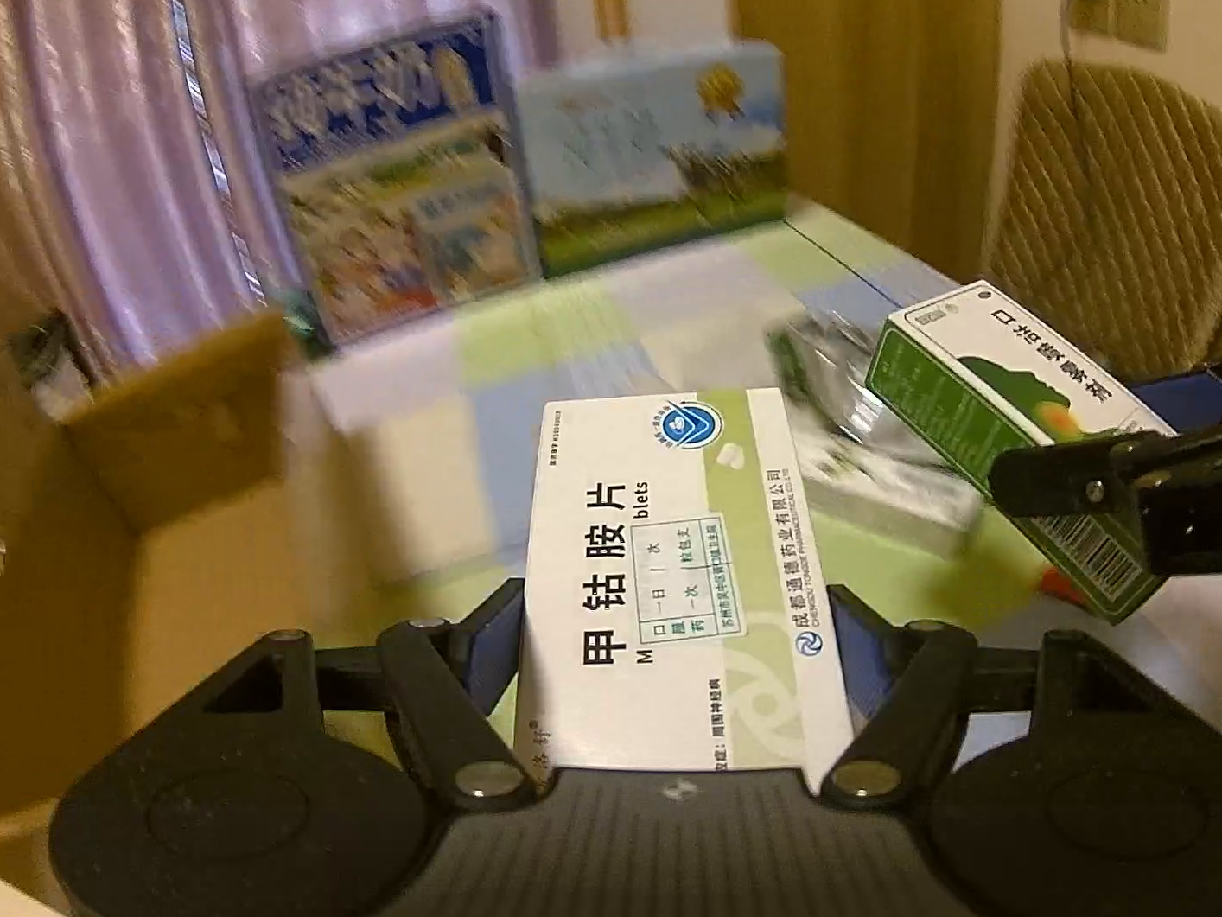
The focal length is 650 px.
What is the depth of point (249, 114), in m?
0.40
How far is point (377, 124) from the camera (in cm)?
45.7
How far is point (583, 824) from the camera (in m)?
0.05
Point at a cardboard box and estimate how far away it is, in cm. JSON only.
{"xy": [681, 643], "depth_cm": 12.9}
